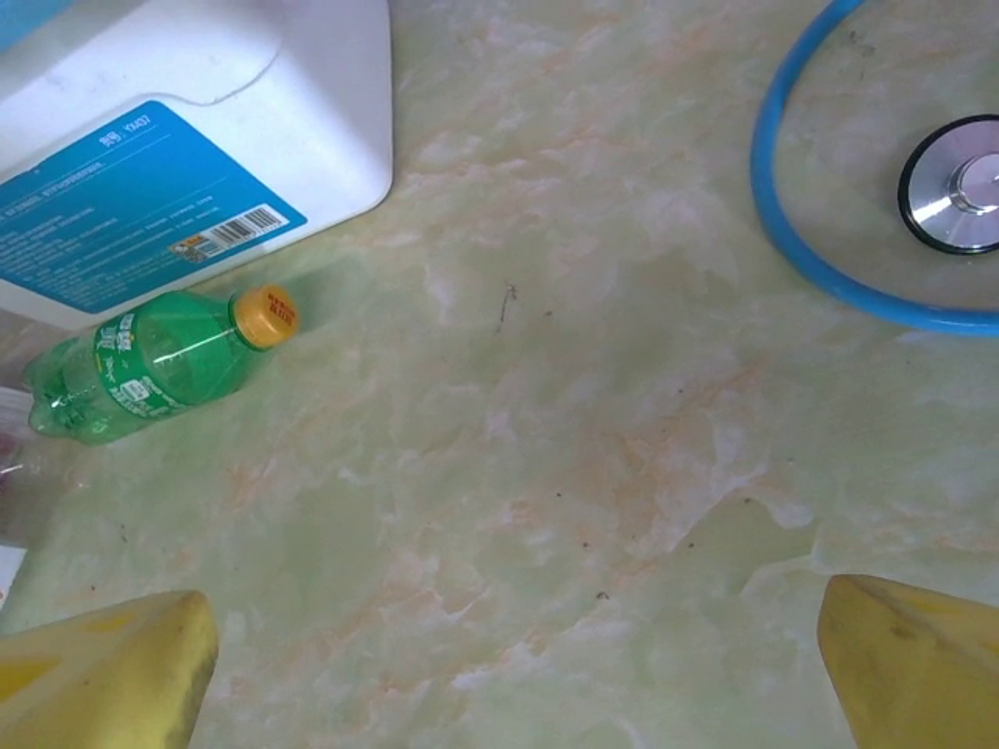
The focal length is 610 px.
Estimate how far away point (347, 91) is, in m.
0.307
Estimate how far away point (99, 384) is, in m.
0.310
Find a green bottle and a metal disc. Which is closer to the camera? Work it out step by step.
Green bottle: at (184, 350), depth ≈ 30.2 cm
Metal disc: at (948, 183), depth ≈ 20.5 cm
Compare the depths: 20.5 < 30.2
Closer to the camera: metal disc
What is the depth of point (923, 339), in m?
0.208
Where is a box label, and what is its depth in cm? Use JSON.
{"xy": [141, 203], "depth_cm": 31.1}
